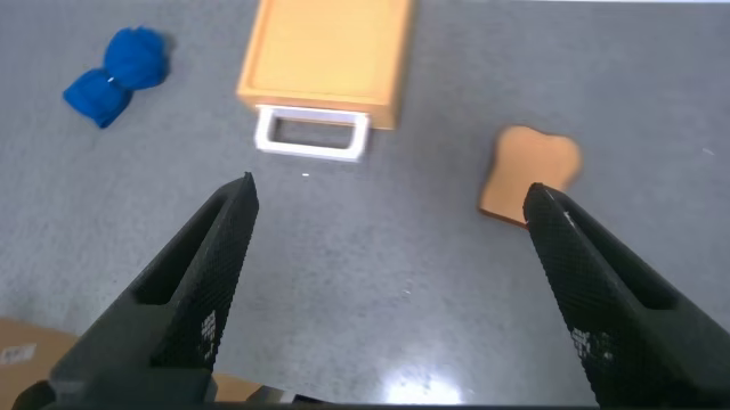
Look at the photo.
**Question:** Estimate the distance between the camera and the box seen at (x=325, y=51).
A. 39 inches
B. 18 inches
C. 8 inches
**Answer:** B.

**Question:** Estimate the distance between the camera and point (x=623, y=298).
A. 6 inches
B. 3 inches
C. 2 inches
**Answer:** B.

**Question:** Estimate the distance between the camera and point (x=503, y=203).
A. 17 inches
B. 72 inches
C. 35 inches
D. 148 inches
**Answer:** A.

**Question:** Estimate the distance between the camera and point (x=465, y=298).
A. 17 inches
B. 36 inches
**Answer:** A.

**Question:** Estimate the distance between the camera and point (x=528, y=88).
A. 19 inches
B. 59 inches
C. 33 inches
**Answer:** A.

**Question:** Estimate the distance between the camera and point (x=295, y=285).
A. 19 inches
B. 11 inches
**Answer:** A.

